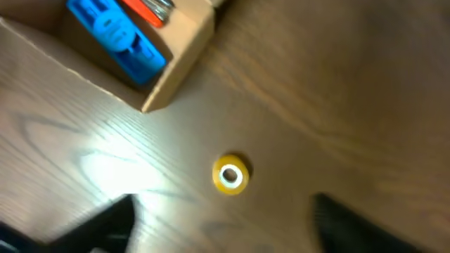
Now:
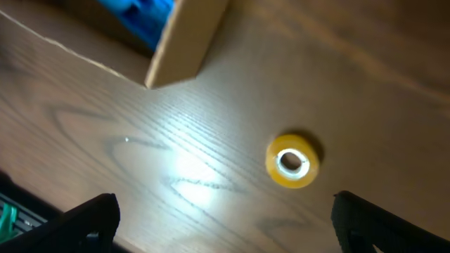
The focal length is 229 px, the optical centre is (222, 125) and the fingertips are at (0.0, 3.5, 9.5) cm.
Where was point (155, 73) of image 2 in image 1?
[150, 103]
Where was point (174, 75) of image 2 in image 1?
[157, 105]
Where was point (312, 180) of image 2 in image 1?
[243, 189]
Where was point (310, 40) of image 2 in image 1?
[248, 92]
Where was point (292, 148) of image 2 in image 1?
[232, 165]
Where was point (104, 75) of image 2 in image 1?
[87, 95]
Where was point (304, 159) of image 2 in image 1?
[239, 173]
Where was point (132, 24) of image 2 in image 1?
[123, 62]
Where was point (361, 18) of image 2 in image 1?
[278, 84]
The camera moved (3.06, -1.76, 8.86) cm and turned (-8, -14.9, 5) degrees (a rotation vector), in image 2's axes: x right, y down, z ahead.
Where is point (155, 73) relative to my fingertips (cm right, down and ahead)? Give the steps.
Same point in image 1: (150, 103)
Lens distortion: small
With the camera's turn undone = (150, 103) rotated by (8, 14.9, -5) degrees = (208, 75)
Shift in x = 208 − 155 = 53 px
Pixels from centre = 208 − 222 = -14 px
Depth = (focal length × move right − pixels from centre × move ahead) ÷ shift = (229 × 3.06 − (-14) × 8.86) ÷ 53 = (700.74 − (-124.04)) ÷ 53 = 824.78 ÷ 53 = 15.6 cm
Right of the camera = (x − centre x) × depth ÷ focal length = (155 − 222) × 15.6 ÷ 229 = -4.6 cm
Down from the camera = (y − centre y) × depth ÷ focal length = (73 − 125) × 15.6 ÷ 229 = -3.5 cm
Offset = (right, down, depth) − fingertips = (-4.6, -3.5, 15.6) − (0.0, 3.5, 9.5) = (-4.6, -7.0, 6.1) cm
If I closed now, would that point be between the fingertips? no
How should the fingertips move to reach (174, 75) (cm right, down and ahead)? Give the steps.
Same point in image 1: (157, 105)
Lens distortion: small
With the camera's turn undone = (157, 105) rotated by (8, 14.9, -5) degrees = (215, 77)
Shift in x = 215 − 174 = 41 px
Pixels from centre = 215 − 222 = -7 px
Depth = (focal length × move right − pixels from centre × move ahead) ÷ shift = (229 × 3.06 − (-7) × 8.86) ÷ 41 = (700.74 − (-62.02)) ÷ 41 = 762.76 ÷ 41 = 18.6 cm
Right of the camera = (x − centre x) × depth ÷ focal length = (174 − 222) × 18.6 ÷ 229 = -3.9 cm
Down from the camera = (y − centre y) × depth ÷ focal length = (75 − 125) × 18.6 ÷ 229 = -4.1 cm
Offset = (right, down, depth) − fingertips = (-3.9, -4.1, 18.6) − (0.0, 3.5, 9.5) = (-3.9, -7.6, 9.1) cm
If I closed now, would that point be between the fingertips? no
